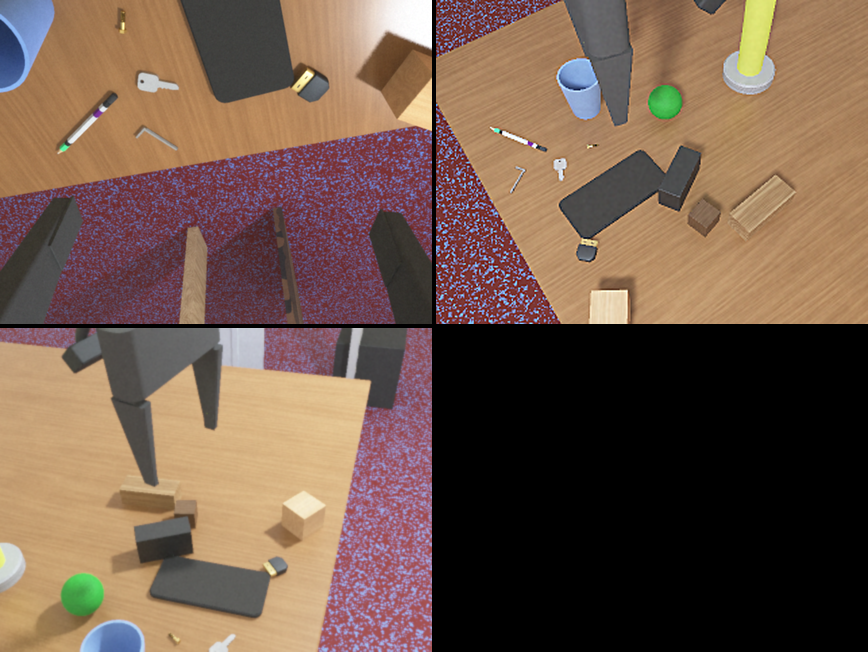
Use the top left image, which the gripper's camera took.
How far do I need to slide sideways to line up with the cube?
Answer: Right: 15.5 centimetres.
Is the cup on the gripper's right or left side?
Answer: Left.
